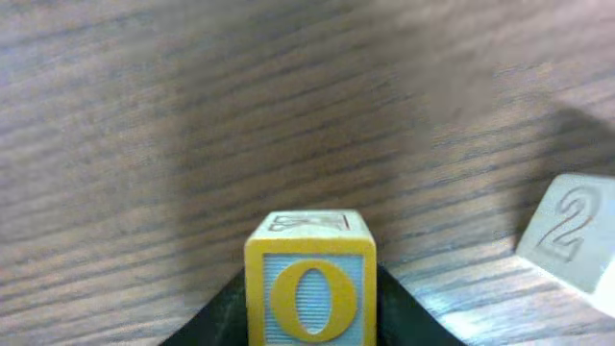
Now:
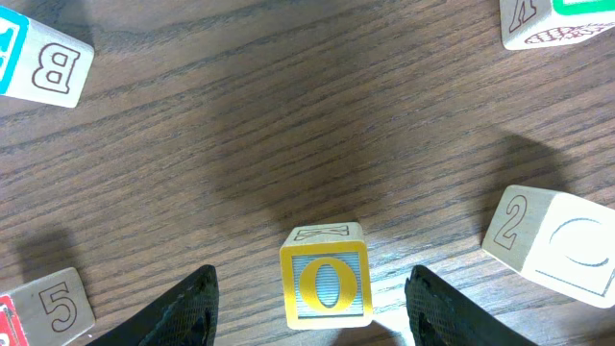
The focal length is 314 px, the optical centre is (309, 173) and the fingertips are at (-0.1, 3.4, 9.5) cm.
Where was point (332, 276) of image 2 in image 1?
[322, 287]
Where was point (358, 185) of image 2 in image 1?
[361, 162]
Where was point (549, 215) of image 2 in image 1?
out of view
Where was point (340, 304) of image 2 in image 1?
[330, 329]
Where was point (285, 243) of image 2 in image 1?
[255, 234]
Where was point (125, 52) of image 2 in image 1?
out of view
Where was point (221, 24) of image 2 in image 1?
out of view
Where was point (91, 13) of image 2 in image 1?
out of view
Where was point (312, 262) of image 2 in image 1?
[293, 265]
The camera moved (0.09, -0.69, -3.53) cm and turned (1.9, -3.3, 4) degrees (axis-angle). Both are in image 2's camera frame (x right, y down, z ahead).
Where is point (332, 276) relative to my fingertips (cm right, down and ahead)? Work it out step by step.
In image 1: (322, 287)
Lens distortion: small
Without the rotation = (322, 287) rotated by (-1.9, 3.3, -4) degrees = (349, 298)
Disparity in y = 298 - 276 = 22 px
Pixels from centre = 298 - 173 = 125 px
Depth = (focal length × move down - pixels from centre × move ahead) / disparity = (314 × (-0.69) - 125 × (-3.53)) / 22 = (-216.66 - (-441.25)) / 22 = 224.59 / 22 = 10.2 cm
Right of the camera = (x - centre x) × depth / focal length = (332 - 309) × 10.2 / 314 = 0.7 cm
Down from the camera = (y - centre y) × depth / focal length = (276 - 173) × 10.2 / 314 = 3.3 cm
From the fingertips = (right, down, depth) - fingertips = (0.7, 3.3, 10.2) - (-0.1, 3.4, 9.5) = (0.8, -0.1, 0.7) cm
Would the fingertips close on that exact spot? maybe
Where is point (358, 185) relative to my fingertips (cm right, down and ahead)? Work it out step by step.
In image 1: (361, 162)
Lens distortion: small
Without the rotation = (361, 162) rotated by (-1.9, 3.3, -4) degrees = (379, 168)
Disparity in x = 379 - 358 = 21 px
Pixels from centre = 379 - 309 = 70 px
Depth = (focal length × move right - pixels from centre × move ahead) / disparity = (314 × 0.09 - 70 × (-3.53)) / 21 = (28.26 - (-247.1)) / 21 = 275.36 / 21 = 13.1 cm
Right of the camera = (x - centre x) × depth / focal length = (358 - 309) × 13.1 / 314 = 2.0 cm
Down from the camera = (y - centre y) × depth / focal length = (185 - 173) × 13.1 / 314 = 0.5 cm
From the fingertips = (right, down, depth) - fingertips = (2.0, 0.5, 13.1) - (-0.1, 3.4, 9.5) = (2.1, -2.9, 3.6) cm
Would the fingertips close on that exact spot? no
